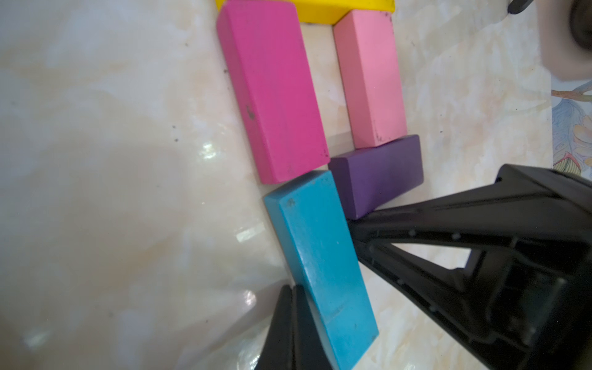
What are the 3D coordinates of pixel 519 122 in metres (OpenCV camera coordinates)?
(0.281, -0.067, 0.257)

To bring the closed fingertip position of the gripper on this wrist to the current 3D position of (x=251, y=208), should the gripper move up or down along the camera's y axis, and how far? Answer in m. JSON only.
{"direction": "up", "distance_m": 0.039}

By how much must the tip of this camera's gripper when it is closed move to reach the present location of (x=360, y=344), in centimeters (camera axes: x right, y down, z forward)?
(3.1, 2.1, 0.1)

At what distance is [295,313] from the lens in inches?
2.98

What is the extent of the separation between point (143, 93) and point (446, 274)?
0.490ft

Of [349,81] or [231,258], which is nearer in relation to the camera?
[231,258]

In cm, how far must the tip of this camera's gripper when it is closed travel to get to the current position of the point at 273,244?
2.5

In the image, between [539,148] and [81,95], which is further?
[539,148]

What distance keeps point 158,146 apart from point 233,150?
0.025m

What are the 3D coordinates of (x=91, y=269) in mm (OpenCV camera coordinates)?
(-61, 25, 63)

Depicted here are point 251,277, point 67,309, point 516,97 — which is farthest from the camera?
point 516,97

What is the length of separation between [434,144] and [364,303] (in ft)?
0.411

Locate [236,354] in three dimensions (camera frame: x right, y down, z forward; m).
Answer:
(-0.024, 0.068, 0.086)

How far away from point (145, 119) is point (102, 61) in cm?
1.8

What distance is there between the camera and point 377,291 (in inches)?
5.16

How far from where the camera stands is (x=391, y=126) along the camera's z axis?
10.8cm

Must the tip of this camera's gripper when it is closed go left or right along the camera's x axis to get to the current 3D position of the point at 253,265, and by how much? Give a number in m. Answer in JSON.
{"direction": "left", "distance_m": 0.017}

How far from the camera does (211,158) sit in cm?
7.9

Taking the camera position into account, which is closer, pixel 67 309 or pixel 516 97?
pixel 67 309

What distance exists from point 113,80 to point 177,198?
0.039 m

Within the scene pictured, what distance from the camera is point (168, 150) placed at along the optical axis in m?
0.072

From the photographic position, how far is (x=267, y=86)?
0.074m

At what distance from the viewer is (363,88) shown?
100mm

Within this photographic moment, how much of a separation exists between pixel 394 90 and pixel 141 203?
122 mm

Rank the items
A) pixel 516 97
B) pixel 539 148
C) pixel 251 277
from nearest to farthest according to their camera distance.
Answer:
pixel 251 277 < pixel 516 97 < pixel 539 148

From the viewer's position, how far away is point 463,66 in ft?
0.585

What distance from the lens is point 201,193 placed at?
0.078 m
